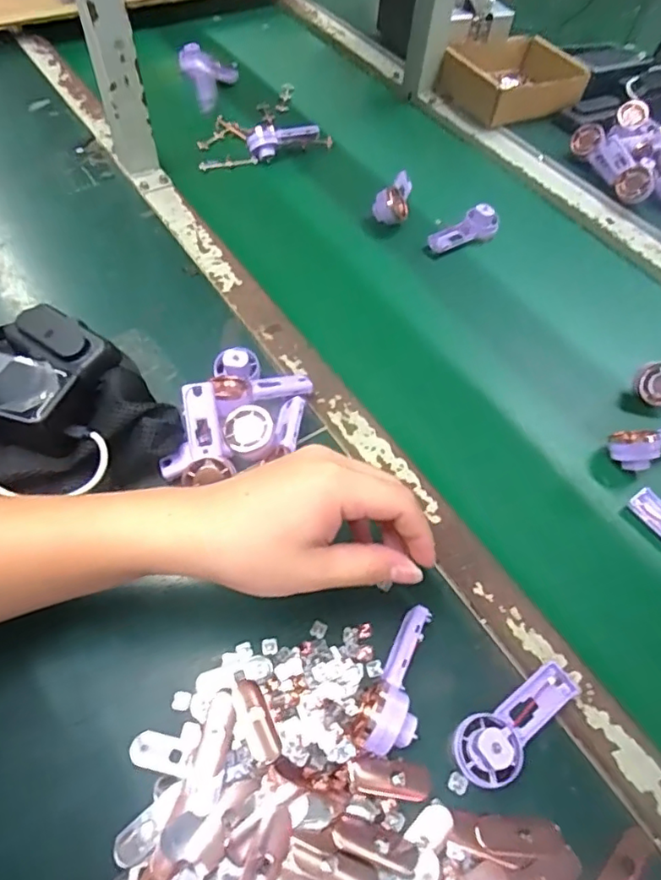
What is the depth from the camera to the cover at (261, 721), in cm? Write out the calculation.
Edge pixels: (242, 678), (272, 765)
Physical span parallel to the image plane ~ 5.9 cm
Span in pixels = sqrt((272 - 242)**2 + (765 - 678)**2) = 92 px
Focal length ~ 550 px
Depth = focal length * physical span / span in pixels = 550 * 5.9 / 92 = 35.3 cm
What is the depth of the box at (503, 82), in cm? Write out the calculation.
Edge pixels: (435, 86), (589, 76)
Physical span parallel to the image plane ~ 22.3 cm
Span in pixels = sqrt((589 - 435)**2 + (86 - 76)**2) = 154 px
Depth = focal length * physical span / span in pixels = 550 * 22.3 / 154 = 79.6 cm
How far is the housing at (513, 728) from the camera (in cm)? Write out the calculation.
Edge pixels: (462, 776), (566, 673)
Physical span parallel to the image plane ~ 9.3 cm
Span in pixels = sqrt((566 - 462)**2 + (776 - 673)**2) = 146 px
Depth = focal length * physical span / span in pixels = 550 * 9.3 / 146 = 35.0 cm
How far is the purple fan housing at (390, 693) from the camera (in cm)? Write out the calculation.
Edge pixels: (406, 614), (388, 754)
Physical span parallel to the image plane ~ 9.1 cm
Span in pixels = sqrt((406 - 388)**2 + (754 - 614)**2) = 141 px
Depth = focal length * physical span / span in pixels = 550 * 9.1 / 141 = 35.5 cm
